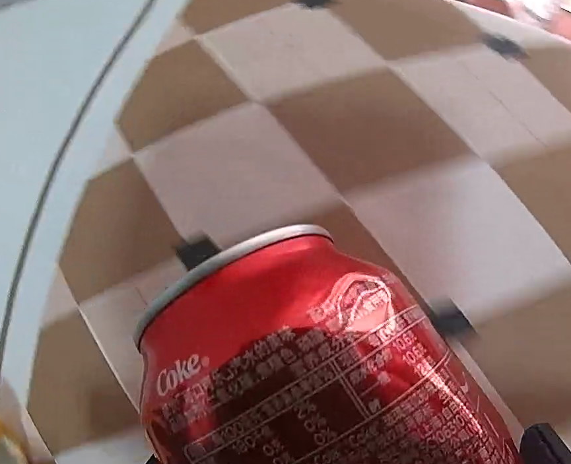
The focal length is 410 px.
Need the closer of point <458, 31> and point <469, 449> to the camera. point <469, 449>
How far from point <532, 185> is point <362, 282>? 8.7 centimetres
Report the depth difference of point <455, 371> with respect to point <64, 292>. -6.7 centimetres
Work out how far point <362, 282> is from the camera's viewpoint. 7.7 centimetres
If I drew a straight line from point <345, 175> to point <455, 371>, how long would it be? 7.7 centimetres
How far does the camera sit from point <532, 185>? 12.2 centimetres
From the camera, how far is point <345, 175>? 13.3 centimetres
